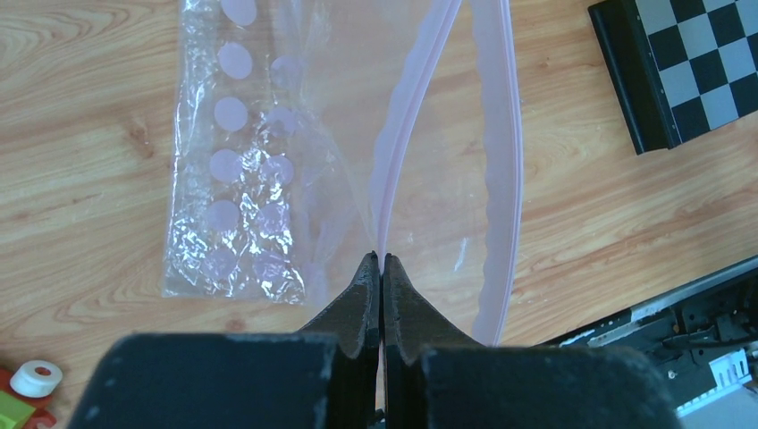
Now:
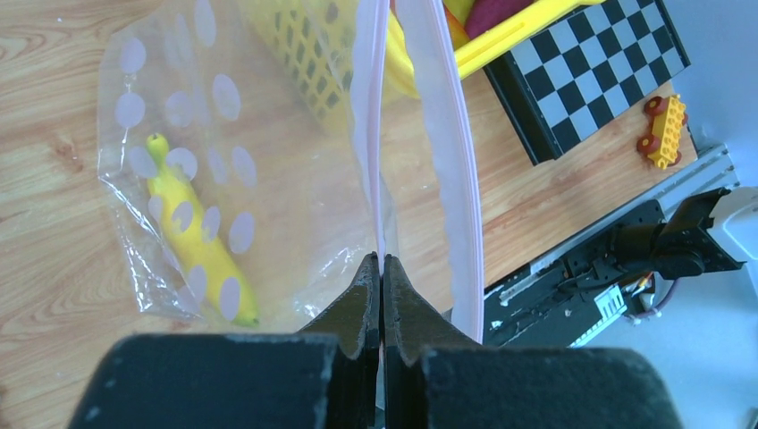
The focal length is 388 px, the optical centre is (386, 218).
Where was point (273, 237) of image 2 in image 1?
[337, 246]
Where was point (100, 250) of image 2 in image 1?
[162, 242]
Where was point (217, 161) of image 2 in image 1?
[288, 156]
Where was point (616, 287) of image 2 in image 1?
[741, 351]
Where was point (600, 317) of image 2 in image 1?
[713, 385]
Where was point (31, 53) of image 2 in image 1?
[115, 29]
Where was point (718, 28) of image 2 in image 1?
out of view
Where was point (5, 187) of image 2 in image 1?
[82, 168]
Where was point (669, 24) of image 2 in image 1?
out of view
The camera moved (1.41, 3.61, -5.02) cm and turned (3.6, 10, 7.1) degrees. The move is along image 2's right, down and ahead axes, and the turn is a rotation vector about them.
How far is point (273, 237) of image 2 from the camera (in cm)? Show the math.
In image 1: (337, 246)
Lens distortion: small
Without the rotation = (337, 246) rotated by (-3.6, -10, -7.1) degrees = (271, 283)
Parallax in y = 283 − 237 = 46 px
Pixels from centre = 283 − 218 = 65 px
Depth = (focal length × move down − pixels from centre × move ahead) / parallax = (388 × 3.61 − 65 × (-5.02)) / 46 = (1400.68 − (-326.3)) / 46 = 1726.98 / 46 = 37.5 cm
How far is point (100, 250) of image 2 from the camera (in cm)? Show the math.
In image 1: (162, 242)
Lens distortion: small
Without the rotation = (162, 242) rotated by (-3.6, -10, -7.1) degrees = (65, 307)
Parallax in y = 307 − 250 = 57 px
Pixels from centre = 307 − 218 = 89 px
Depth = (focal length × move down − pixels from centre × move ahead) / parallax = (388 × 3.61 − 89 × (-5.02)) / 57 = (1400.68 − (-446.78)) / 57 = 1847.46 / 57 = 32.4 cm
